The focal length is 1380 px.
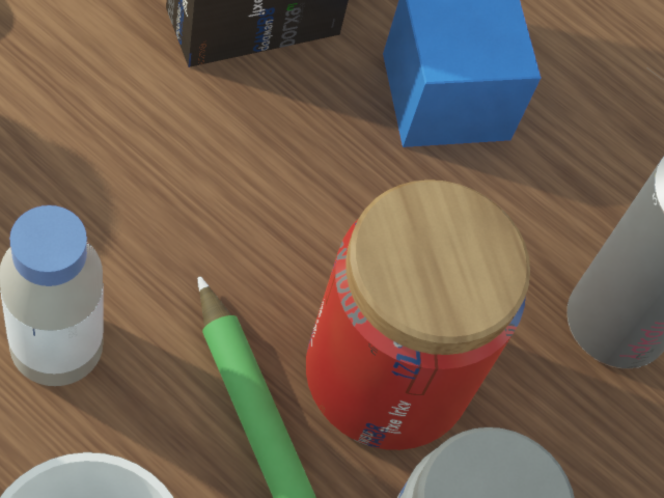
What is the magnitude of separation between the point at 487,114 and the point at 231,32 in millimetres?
137

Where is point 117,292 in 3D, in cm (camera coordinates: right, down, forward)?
(-10.2, 2.1, 65.9)

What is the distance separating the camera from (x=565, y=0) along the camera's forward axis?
0.783 m

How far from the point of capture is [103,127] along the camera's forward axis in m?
0.701

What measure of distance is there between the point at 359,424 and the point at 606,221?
0.188m

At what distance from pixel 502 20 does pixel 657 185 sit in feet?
0.516

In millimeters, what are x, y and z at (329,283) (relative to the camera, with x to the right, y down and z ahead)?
(-1, 15, 585)

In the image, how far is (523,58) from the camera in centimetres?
68.5

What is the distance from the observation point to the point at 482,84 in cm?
67.8

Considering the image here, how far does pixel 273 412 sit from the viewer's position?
625 mm

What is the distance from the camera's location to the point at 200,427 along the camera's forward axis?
2.079 feet

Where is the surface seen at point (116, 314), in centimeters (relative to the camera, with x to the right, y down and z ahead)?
(-10.2, 3.1, 65.4)

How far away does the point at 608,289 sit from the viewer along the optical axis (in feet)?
2.073

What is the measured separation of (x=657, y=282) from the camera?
0.600 meters

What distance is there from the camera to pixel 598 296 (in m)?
0.643

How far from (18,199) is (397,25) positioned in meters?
0.211

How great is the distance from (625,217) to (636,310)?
44 millimetres

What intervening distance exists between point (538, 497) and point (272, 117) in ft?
0.973
